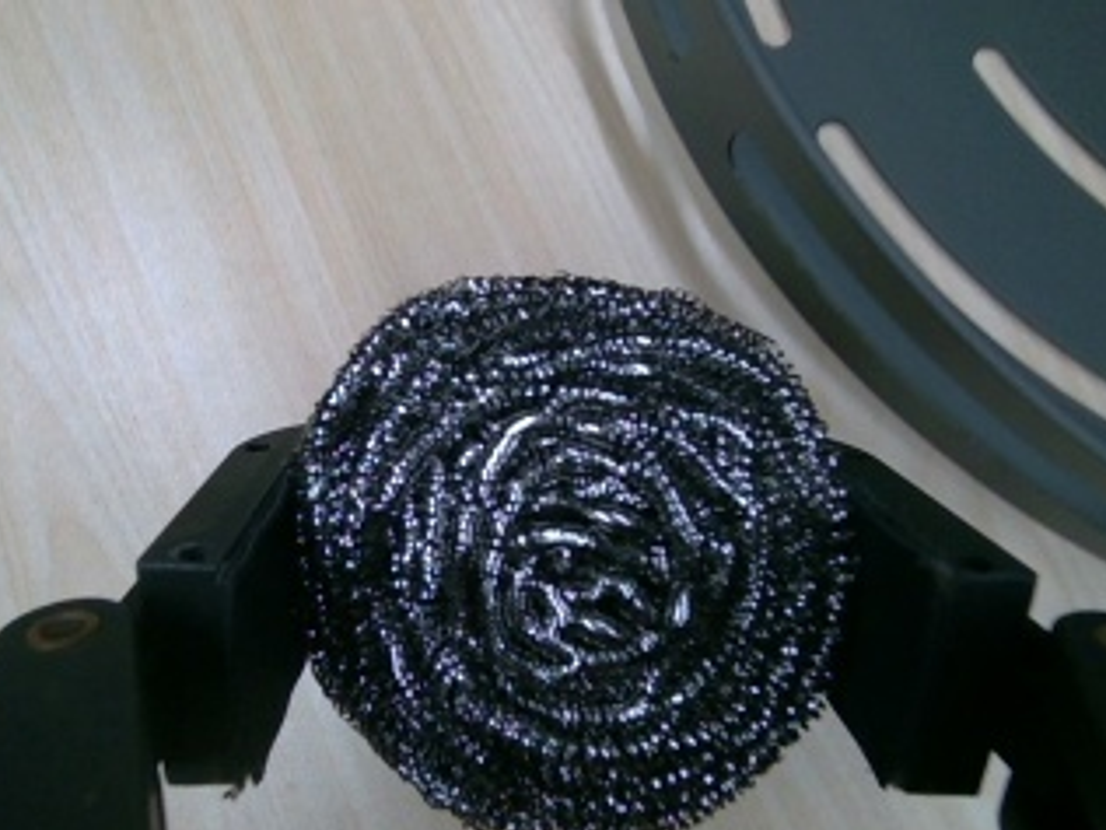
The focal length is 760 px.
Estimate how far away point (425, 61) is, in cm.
17.8
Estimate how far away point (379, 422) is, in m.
0.078
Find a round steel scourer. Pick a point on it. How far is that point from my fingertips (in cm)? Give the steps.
Where the fingertips would meet: pixel (527, 464), depth ≈ 11.2 cm
Round steel scourer: pixel (575, 506), depth ≈ 7.5 cm
Forward = object depth - fingertip depth = 7.5 - 11.2 = -3.7 cm
Right of the fingertips ≈ 0.2 cm
Down from the fingertips ≈ 0.2 cm
Total distance = sqrt(forward^2 + right^2 + down^2) = sqrt((-3.7)^2 + 0.2^2 + 0.2^2) = 3.7 cm
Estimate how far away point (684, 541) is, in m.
0.075
